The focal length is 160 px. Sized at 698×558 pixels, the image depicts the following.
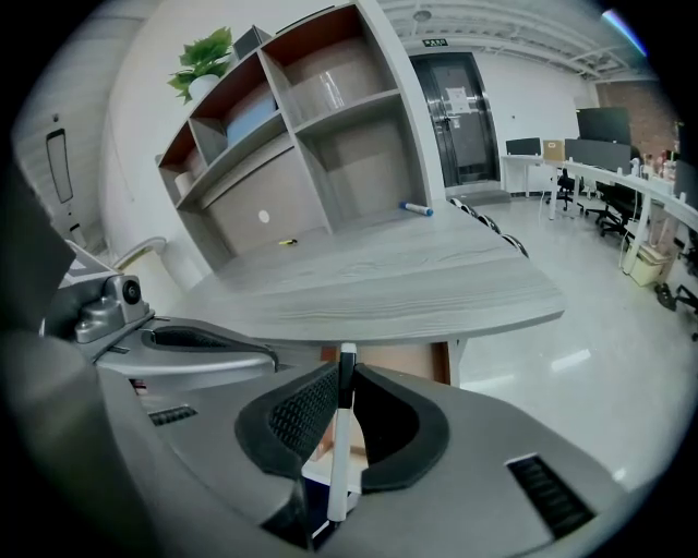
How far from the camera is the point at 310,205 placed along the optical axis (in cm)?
51.8

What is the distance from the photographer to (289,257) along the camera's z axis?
0.38 m

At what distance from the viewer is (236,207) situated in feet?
1.86

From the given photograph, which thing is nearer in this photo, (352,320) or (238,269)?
(352,320)

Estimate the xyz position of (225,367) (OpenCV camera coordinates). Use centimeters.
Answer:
(-6.4, 4.6, 6.7)

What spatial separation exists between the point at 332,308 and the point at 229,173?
0.66 m

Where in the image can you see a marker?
[340, 449]

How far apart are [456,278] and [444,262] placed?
0.03 m

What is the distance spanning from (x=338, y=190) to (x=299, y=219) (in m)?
0.18

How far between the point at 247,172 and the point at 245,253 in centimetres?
35.2

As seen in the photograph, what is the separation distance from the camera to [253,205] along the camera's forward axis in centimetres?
55.1

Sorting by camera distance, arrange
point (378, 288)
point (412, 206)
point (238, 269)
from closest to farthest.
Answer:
1. point (378, 288)
2. point (412, 206)
3. point (238, 269)

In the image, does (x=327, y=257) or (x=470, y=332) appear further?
(x=327, y=257)

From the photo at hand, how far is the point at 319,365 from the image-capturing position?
0.325 feet

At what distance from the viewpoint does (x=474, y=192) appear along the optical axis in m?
2.18

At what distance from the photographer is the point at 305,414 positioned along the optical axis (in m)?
0.06

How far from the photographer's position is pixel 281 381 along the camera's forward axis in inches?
2.74

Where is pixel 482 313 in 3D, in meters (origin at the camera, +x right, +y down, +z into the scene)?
(0.109, 0.029, 0.111)
